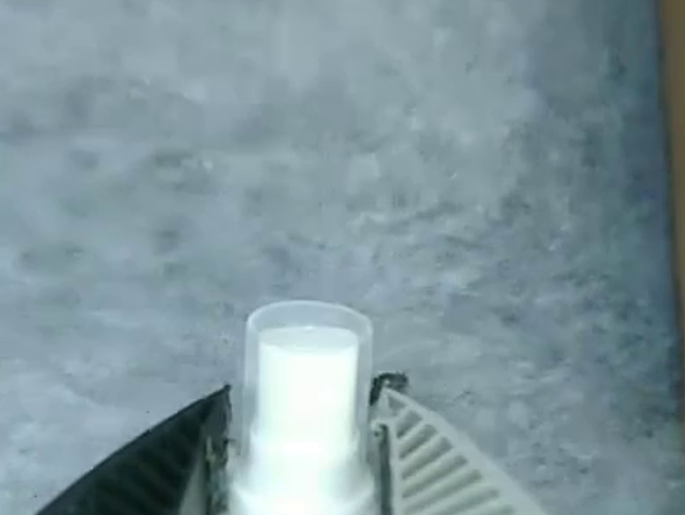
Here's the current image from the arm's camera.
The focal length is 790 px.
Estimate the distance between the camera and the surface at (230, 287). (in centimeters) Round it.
14 centimeters

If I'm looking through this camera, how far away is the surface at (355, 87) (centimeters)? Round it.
13 centimeters

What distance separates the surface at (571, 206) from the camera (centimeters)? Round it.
14 centimeters

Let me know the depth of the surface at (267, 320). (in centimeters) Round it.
14 centimeters

